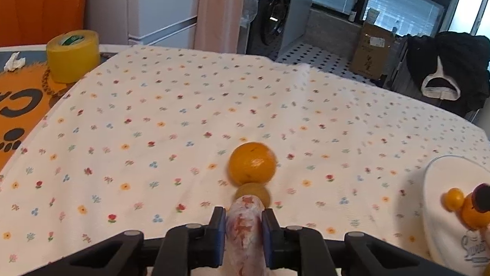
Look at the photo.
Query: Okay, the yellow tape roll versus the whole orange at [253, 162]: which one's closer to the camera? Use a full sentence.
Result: In this photo, of the yellow tape roll and the whole orange at [253, 162], the one closer to the camera is the whole orange.
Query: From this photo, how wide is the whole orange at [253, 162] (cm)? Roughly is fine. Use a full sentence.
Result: The true width of the whole orange at [253, 162] is 4 cm.
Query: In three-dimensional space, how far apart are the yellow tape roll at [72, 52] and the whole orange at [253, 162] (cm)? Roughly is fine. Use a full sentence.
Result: The distance separating the yellow tape roll at [72, 52] and the whole orange at [253, 162] is roughly 28 cm.
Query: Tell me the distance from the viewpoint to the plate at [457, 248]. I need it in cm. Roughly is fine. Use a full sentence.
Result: Looking through the camera, the plate at [457, 248] is about 21 cm away.
